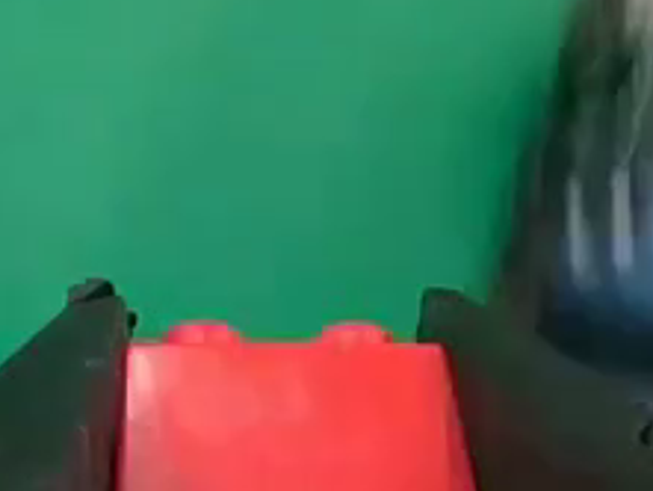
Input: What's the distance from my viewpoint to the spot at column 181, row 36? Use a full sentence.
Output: From the viewpoint of this photo, the spot at column 181, row 36 is 29.5 centimeters away.
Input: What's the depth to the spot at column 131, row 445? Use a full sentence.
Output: From where the picture was taken, the spot at column 131, row 445 is about 8.8 centimeters away.
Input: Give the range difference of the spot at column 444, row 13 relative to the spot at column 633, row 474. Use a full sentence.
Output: The spot at column 444, row 13 is farther from the camera than the spot at column 633, row 474 by 26.4 centimeters.
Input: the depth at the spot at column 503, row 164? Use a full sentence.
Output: In camera coordinates, the spot at column 503, row 164 has a depth of 33.8 centimeters.
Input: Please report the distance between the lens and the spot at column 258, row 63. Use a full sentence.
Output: The distance between the lens and the spot at column 258, row 63 is 30.5 centimeters.
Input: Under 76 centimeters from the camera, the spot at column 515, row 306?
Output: yep
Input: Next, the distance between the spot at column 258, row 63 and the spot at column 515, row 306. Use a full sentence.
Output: distance from the spot at column 258, row 63 to the spot at column 515, row 306 is roughly 11.6 centimeters
